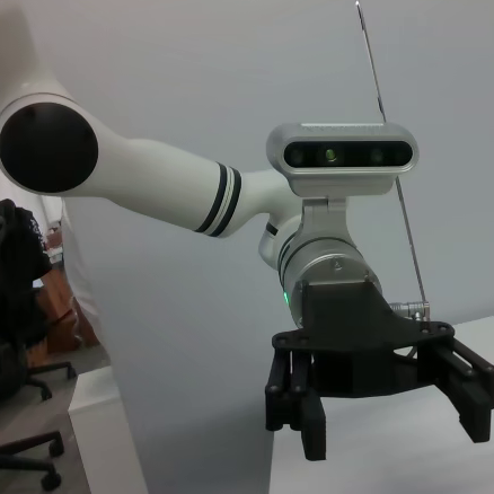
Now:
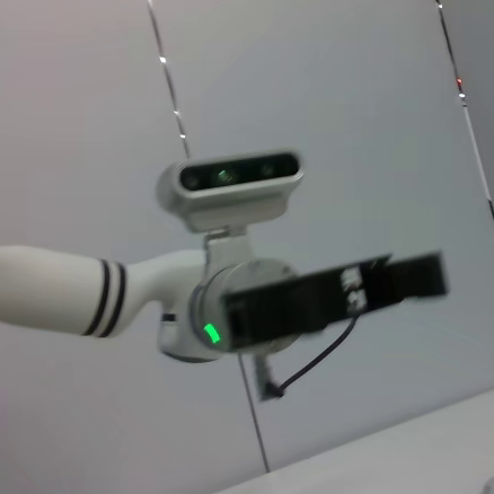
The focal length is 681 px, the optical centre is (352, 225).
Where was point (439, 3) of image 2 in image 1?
out of view
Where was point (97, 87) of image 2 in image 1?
out of view
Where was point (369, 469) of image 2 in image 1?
out of view
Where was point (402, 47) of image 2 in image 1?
out of view
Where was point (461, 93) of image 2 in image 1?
out of view
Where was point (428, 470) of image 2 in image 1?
out of view
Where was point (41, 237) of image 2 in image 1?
[217, 90]
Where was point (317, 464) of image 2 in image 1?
[478, 327]
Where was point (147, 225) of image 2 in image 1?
[315, 79]
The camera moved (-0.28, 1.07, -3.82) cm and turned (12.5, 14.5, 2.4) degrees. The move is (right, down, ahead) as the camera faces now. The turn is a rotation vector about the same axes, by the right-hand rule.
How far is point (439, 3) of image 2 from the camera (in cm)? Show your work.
Match in image 1: out of view, so can't triangulate
Estimated depth ≈ 99.6 cm
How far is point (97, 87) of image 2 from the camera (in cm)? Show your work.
Match in image 1: out of view, so can't triangulate
Estimated depth ≈ 83.6 cm
